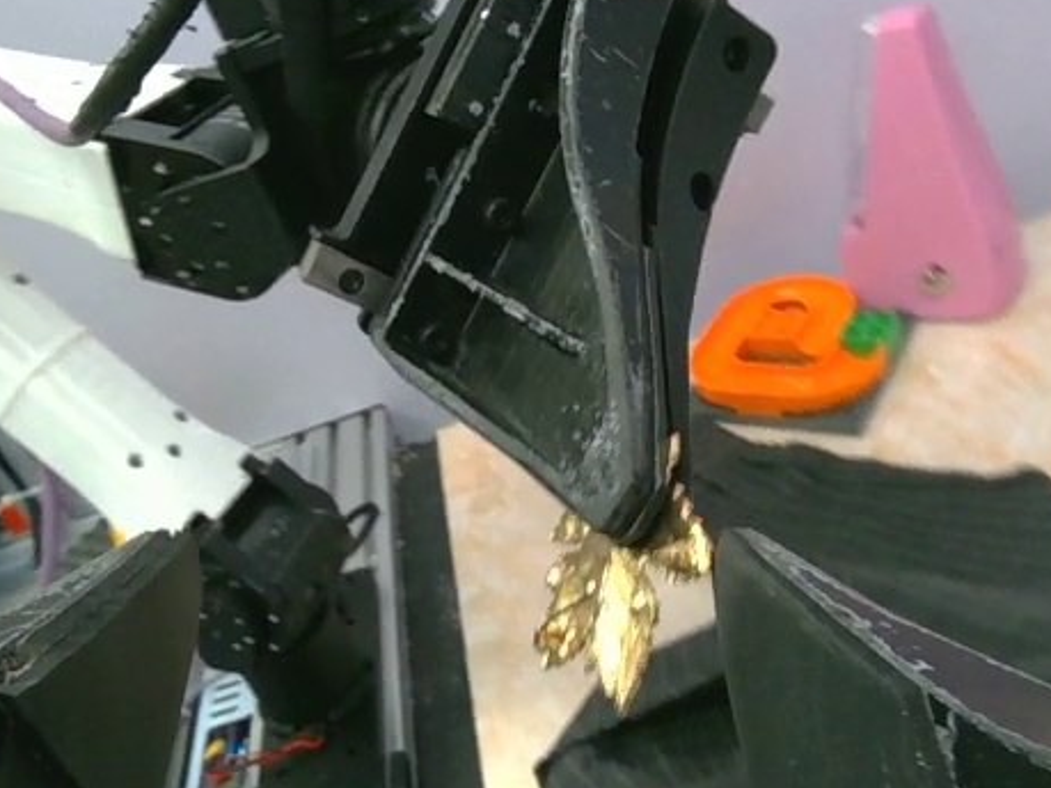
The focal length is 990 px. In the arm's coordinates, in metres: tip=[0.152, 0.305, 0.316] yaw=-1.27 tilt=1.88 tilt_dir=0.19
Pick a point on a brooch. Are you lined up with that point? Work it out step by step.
Brooch: at (619, 585)
Spot straight below the gripper: below the picture
Gap right in the picture ≈ 0.022 m
Gap up in the picture ≈ 0.009 m
Picture right, in the arm's axes = (cos(yaw), sin(yaw)) = (cos(-1.27), sin(-1.27)) = (0.296, -0.955)
Picture up, in the arm's axes = (-sin(yaw), cos(yaw)) = (0.955, 0.296)
Move = gap right × picture right + gap up × picture up = 0.022 × (0.296, -0.955) + 0.009 × (0.955, 0.296) = (0.015, -0.018) m
New position = tip + move = (0.152, 0.305) + (0.015, -0.018) = (0.167, 0.287) m
Distance to move = √(0.015² + (-0.018)²) = 0.023 m
Lined up (within 0.02 m)? 0.023 ≥ 0.02, so no
